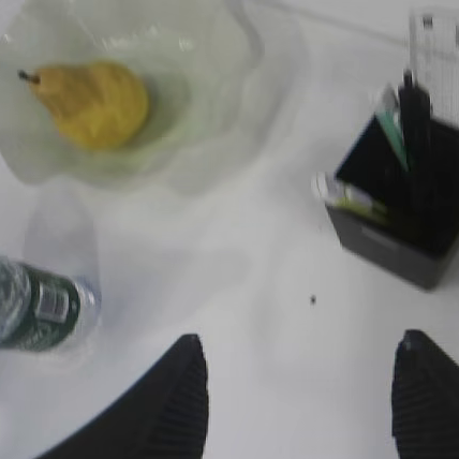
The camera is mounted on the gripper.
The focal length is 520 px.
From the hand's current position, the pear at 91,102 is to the left.
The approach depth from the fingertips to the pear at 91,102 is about 30.7 cm.
